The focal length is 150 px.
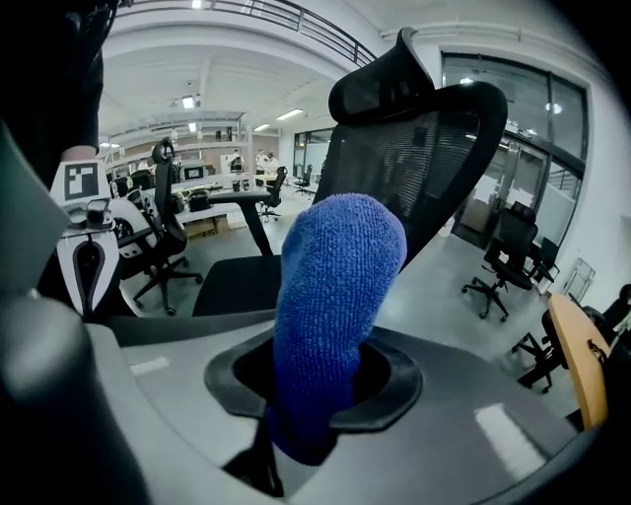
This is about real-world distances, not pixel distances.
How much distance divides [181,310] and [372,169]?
1411mm

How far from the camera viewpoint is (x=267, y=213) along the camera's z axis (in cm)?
296.4

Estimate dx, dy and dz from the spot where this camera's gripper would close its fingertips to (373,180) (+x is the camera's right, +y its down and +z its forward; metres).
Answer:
(0.125, -0.187, 0.172)

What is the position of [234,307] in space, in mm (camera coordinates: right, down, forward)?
(-262, 196, 427)

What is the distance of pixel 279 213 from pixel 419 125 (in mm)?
3085

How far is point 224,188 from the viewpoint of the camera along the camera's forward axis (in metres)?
5.425

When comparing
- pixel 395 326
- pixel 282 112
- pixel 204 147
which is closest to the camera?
pixel 395 326

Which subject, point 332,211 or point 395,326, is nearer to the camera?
point 332,211

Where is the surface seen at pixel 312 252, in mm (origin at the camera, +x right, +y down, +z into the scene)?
(-1, 2, 61)

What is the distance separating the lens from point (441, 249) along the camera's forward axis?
2.137 m

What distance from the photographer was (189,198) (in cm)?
154.2

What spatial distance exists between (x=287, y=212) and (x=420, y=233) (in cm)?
316.4

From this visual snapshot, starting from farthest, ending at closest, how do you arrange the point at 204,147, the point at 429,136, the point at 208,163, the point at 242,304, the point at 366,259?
the point at 208,163, the point at 204,147, the point at 242,304, the point at 429,136, the point at 366,259

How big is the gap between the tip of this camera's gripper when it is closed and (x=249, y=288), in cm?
46.0

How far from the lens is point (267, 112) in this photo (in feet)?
11.536

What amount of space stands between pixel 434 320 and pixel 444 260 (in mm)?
1286

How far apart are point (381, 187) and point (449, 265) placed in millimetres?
2363

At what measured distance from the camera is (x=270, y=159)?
13.691 ft

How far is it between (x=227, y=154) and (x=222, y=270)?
281.12 inches

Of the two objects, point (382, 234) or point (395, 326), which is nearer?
point (382, 234)

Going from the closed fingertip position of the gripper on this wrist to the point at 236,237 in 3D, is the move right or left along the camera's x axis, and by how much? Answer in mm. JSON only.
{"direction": "left", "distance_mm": 1051}

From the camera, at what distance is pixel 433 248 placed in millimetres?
2125

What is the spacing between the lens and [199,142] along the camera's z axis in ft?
4.754

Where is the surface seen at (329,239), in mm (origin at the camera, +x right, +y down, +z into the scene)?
(6, -3, 60)

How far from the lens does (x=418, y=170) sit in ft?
0.588

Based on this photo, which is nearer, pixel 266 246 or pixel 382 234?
pixel 382 234

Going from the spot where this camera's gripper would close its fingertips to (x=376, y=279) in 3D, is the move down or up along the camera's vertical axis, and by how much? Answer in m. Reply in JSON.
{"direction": "up", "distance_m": 0.039}
